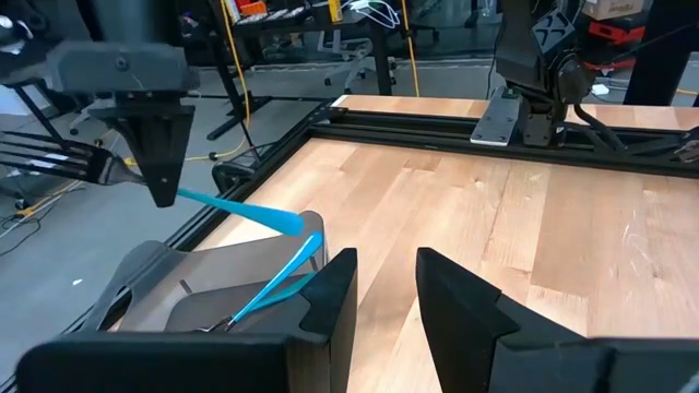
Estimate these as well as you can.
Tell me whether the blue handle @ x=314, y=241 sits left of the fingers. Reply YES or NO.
YES.
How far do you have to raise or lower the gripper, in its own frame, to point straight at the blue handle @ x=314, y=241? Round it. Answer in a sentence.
You'd move 4 inches down.
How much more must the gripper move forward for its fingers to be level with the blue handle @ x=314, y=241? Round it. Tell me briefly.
Approximately 8 inches.
